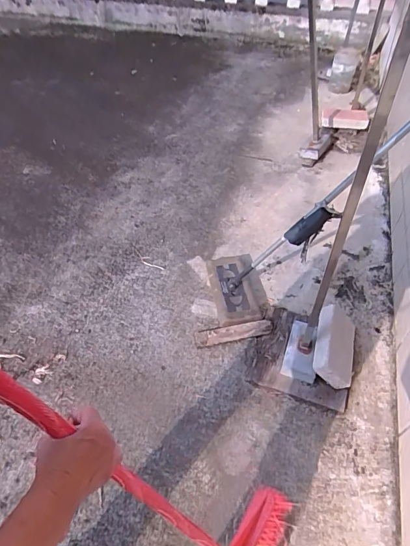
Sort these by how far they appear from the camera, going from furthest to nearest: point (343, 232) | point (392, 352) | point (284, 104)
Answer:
point (284, 104) → point (392, 352) → point (343, 232)

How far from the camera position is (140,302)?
4.636 ft

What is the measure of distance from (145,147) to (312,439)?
5.445 feet

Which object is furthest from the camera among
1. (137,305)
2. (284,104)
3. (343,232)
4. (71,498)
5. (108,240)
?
(284,104)

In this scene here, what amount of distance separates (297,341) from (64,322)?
2.541 ft

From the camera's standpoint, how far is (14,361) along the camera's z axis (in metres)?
1.25

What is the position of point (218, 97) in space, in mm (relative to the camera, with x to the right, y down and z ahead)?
(93, -1162, 2634)

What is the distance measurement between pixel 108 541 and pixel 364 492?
636 millimetres

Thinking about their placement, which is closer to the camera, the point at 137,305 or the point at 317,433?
the point at 317,433

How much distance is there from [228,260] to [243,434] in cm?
63.1

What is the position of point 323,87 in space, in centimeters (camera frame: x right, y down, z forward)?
(70.8, -110.7, 236.9)

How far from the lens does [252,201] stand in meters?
1.77

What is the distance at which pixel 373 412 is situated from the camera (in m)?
1.13

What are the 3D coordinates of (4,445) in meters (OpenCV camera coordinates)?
(-0.544, 0.469, 1.080)

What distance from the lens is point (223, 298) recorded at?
4.486 ft

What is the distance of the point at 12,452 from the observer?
106.8 cm

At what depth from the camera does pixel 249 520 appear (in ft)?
2.66

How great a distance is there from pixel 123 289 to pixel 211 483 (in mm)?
715

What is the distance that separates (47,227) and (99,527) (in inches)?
45.43

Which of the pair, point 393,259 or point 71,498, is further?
point 393,259

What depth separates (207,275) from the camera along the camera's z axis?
4.820ft

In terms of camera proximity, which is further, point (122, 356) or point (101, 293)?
point (101, 293)

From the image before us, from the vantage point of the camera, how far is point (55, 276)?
1.50 metres
